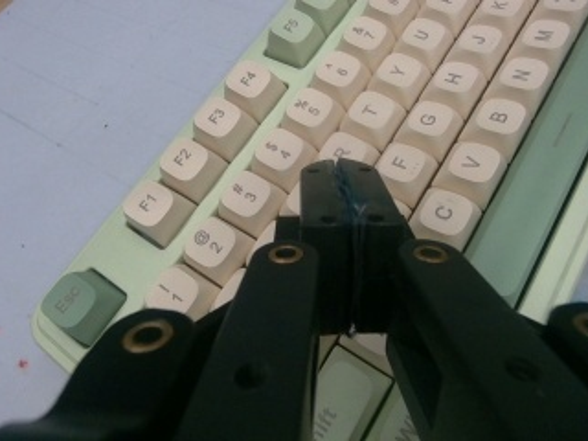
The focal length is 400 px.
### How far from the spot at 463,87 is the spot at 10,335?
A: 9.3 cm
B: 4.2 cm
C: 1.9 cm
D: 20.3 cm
D

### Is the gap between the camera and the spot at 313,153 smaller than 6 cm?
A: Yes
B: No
B

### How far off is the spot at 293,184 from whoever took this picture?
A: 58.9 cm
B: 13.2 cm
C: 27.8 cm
B

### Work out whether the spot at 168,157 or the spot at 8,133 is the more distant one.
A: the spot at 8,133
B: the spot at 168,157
A

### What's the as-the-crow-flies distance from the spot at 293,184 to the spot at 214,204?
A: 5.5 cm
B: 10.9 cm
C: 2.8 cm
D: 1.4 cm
C

